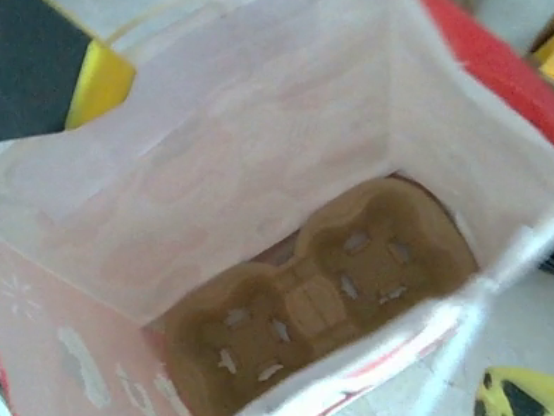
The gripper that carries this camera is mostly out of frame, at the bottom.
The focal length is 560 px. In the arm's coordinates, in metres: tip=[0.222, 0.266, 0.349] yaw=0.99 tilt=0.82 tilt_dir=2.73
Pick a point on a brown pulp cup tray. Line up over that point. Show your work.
Brown pulp cup tray: at (330, 286)
Where the gripper would land: (298, 393)
Offset right in the picture: about 0.028 m
Offset up in the picture: about 0.070 m
Picture right, in the arm's axes = (cos(yaw), sin(yaw)) = (cos(0.99), sin(0.99)) = (0.549, 0.836)
Picture up, in the arm's axes = (-sin(yaw), cos(yaw)) = (-0.836, 0.549)
Move = offset right * picture right + offset up * picture up = 0.028 * (0.549, 0.836) + 0.070 * (-0.836, 0.549) = (-0.043, 0.062) m
Target = tip + move = (0.222, 0.266) + (-0.043, 0.062) = (0.179, 0.328) m
Length of the move = sqrt((-0.043)^2 + 0.062^2) = 0.075 m
Already lined up (within 0.02 m)? 0.075 >= 0.02, so no
